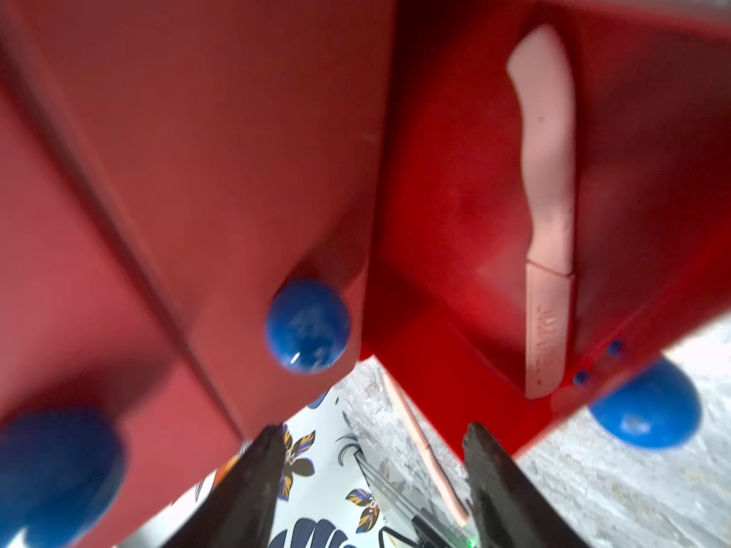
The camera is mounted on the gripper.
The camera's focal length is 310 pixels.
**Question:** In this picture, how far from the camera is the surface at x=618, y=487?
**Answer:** 16.3cm

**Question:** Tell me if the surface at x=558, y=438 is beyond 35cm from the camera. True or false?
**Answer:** false

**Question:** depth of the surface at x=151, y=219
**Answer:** 6.7cm

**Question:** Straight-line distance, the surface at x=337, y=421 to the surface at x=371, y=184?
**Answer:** 63.8cm

